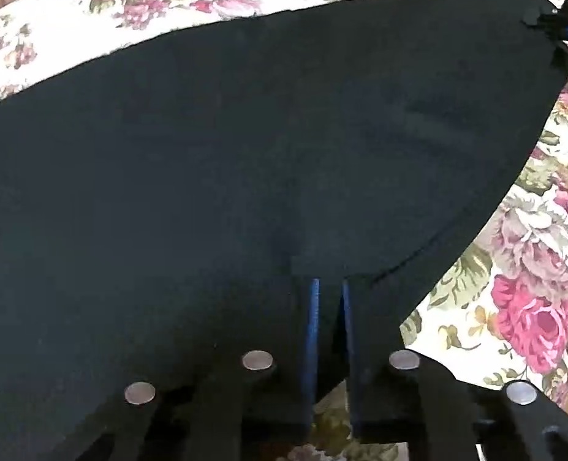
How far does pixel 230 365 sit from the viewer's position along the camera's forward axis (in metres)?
0.078

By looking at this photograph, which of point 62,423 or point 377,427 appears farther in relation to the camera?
point 62,423

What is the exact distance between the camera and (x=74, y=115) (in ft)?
0.540

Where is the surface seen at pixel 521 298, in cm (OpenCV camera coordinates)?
(10.5, 3.3, 14.4)

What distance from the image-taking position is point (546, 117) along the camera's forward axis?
21.1 cm

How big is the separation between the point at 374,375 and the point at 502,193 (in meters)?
0.141

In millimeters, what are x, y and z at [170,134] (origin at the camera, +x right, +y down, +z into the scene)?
(-53, -42, 164)

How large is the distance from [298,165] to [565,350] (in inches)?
5.98

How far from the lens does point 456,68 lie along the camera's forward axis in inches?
8.37

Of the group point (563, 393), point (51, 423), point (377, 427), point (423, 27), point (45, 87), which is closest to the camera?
point (377, 427)

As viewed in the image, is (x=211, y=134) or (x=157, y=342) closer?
(x=157, y=342)

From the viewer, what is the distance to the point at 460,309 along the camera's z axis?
0.140m

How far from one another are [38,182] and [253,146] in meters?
0.102

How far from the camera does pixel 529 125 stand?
200 millimetres

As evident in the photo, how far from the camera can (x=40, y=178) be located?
145 millimetres

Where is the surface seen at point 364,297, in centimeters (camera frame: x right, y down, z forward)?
(2.1, 1.8, 9.9)

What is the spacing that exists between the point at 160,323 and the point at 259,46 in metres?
0.165

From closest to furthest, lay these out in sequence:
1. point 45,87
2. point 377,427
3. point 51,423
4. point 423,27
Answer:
1. point 377,427
2. point 51,423
3. point 45,87
4. point 423,27

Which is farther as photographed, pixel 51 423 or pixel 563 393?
pixel 563 393

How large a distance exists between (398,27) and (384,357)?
23.8cm

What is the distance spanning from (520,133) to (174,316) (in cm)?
21.4

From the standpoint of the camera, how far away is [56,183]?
0.145 meters

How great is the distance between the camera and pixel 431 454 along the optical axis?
0.051 m
